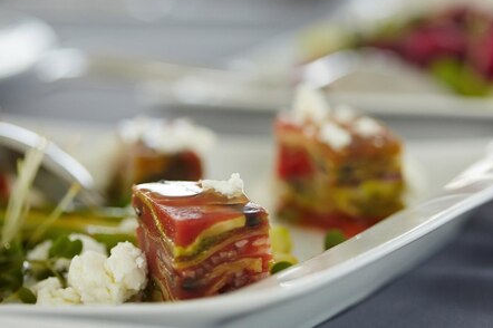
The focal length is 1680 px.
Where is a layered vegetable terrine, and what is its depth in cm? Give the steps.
Position in the image: (336, 166)
Opposite edges: (289, 112), (380, 219)
Size in the image = √((380 − 289)² + (219 − 112)²) = 140 px
Actual size ≈ 4.5 cm
Depth = focal length × actual size / size in the image = 1680 × 4.5 / 140 = 54.0 cm
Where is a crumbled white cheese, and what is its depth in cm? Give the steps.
Position in the image: (166, 134)
Opposite edges: (118, 128), (214, 140)
Size in the image = √((214 − 118)² + (140 − 128)²) = 97 px
Actual size ≈ 3.2 cm
Depth = focal length × actual size / size in the image = 1680 × 3.2 / 97 = 55.4 cm
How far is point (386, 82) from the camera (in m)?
0.699
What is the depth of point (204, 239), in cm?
42.5
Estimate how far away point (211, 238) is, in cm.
42.6
